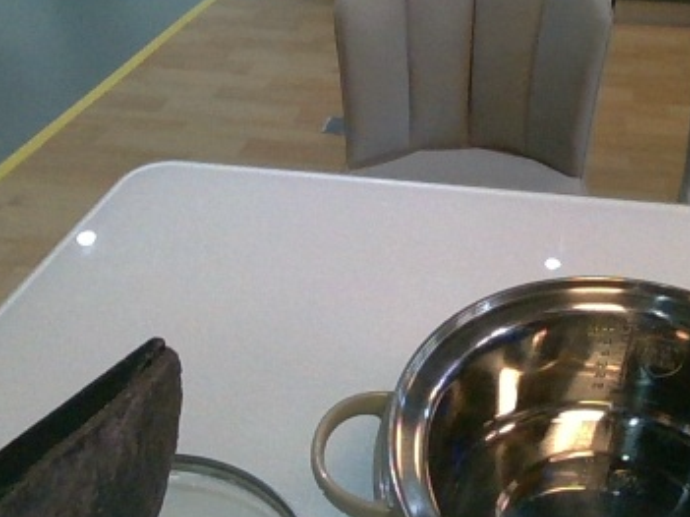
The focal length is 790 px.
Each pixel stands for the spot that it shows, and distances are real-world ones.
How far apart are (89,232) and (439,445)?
0.51 meters

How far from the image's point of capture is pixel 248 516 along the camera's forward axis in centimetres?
50.4

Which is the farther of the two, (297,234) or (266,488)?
(297,234)

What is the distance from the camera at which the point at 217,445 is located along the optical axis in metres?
0.56

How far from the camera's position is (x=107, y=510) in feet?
0.28

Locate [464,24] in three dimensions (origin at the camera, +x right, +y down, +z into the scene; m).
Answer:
(0.221, -0.431, 1.410)

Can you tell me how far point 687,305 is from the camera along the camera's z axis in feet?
1.39

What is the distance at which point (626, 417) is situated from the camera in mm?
445

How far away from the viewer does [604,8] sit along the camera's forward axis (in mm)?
1244

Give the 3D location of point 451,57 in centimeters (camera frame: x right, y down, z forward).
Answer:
(19.9, -37.5, 143.8)

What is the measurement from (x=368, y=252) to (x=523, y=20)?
798 mm

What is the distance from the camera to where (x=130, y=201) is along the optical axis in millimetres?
837

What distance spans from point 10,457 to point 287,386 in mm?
533

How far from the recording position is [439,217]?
78.6cm

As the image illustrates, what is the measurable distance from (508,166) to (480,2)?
304 millimetres

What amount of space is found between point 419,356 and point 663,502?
6.43 inches

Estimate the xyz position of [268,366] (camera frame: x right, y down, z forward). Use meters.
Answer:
(-0.058, 0.083, 0.627)

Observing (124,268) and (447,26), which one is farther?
(447,26)

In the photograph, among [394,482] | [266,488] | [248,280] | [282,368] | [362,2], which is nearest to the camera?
[394,482]

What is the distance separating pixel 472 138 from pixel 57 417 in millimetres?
1479

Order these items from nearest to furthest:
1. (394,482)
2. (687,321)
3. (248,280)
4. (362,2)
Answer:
(394,482) < (687,321) < (248,280) < (362,2)

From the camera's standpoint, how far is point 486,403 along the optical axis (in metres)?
0.44

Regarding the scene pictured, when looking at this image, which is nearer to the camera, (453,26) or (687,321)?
(687,321)
